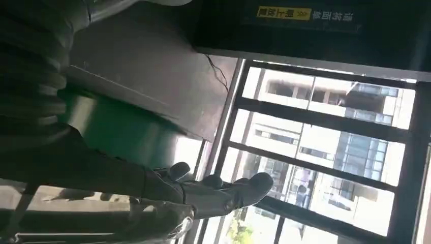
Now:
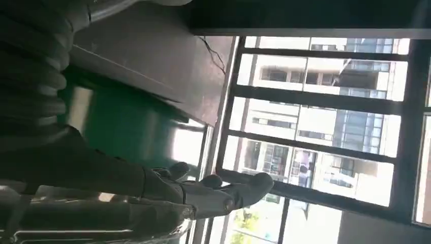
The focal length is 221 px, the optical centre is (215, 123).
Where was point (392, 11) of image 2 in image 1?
[394, 51]
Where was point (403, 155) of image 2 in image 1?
[406, 183]
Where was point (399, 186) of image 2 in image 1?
[399, 215]
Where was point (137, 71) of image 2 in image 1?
[133, 89]
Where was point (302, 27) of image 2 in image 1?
[303, 57]
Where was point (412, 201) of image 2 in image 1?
[412, 232]
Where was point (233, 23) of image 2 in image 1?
[235, 45]
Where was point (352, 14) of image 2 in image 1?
[354, 50]
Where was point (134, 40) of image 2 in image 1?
[133, 59]
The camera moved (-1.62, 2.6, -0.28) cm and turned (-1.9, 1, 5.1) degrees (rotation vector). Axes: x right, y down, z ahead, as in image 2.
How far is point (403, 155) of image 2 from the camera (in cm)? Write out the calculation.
In image 1: (406, 183)
Lens distortion: small
Without the rotation = (406, 183) rotated by (1.9, -1, -5.1) degrees = (402, 158)
Disparity in y = 158 − 155 = 3 px, too small to triangulate
Estimated depth ≈ 168.7 cm
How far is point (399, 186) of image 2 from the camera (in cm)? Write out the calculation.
In image 1: (399, 215)
Lens distortion: small
Without the rotation = (399, 215) rotated by (1.9, -1, -5.1) degrees = (397, 189)
Disparity in y = 189 − 186 = 3 px, too small to triangulate
Estimated depth ≈ 167.1 cm
